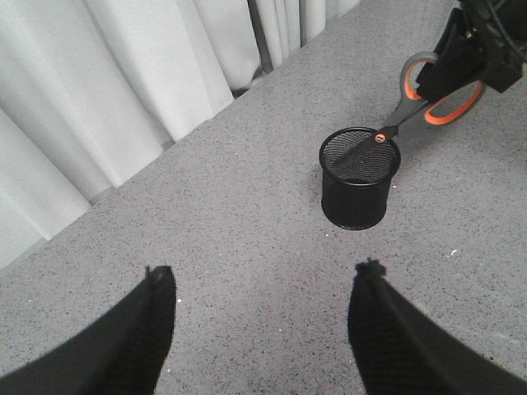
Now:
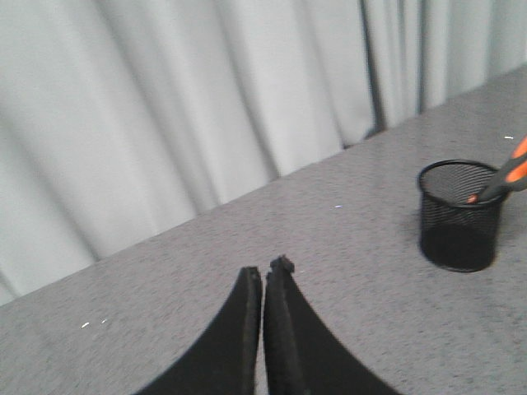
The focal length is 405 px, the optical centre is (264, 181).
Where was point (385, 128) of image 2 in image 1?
[272, 68]
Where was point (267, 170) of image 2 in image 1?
[158, 139]
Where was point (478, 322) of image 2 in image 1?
hidden
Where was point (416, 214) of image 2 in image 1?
[315, 170]
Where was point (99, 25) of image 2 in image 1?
out of view
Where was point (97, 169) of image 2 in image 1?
out of view
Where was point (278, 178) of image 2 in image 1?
[173, 144]
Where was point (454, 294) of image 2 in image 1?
[358, 251]
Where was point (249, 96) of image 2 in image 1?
[121, 66]
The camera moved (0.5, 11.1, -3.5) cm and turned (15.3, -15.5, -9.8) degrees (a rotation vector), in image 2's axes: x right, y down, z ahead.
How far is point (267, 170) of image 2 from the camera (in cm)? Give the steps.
Same point in image 1: (158, 139)
Lens distortion: small
Corrected for the turn = (158, 139) rotated by (-15.3, 15.5, 9.8) degrees = (269, 240)
Shift in y = 240 − 170 = 70 px
Pixels from centre = 240 − 181 = 59 px
Depth = (focal length × move down − pixels from centre × move ahead) / shift = (405 × 11.1 − 59 × (-3.5)) / 70 = (4495.5 − (-206.5)) / 70 = 4702 / 70 = 67.2 cm
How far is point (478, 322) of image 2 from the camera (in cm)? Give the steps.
Same point in image 1: hidden, so can't triangulate
Depth by eye ≈ 40.3 cm
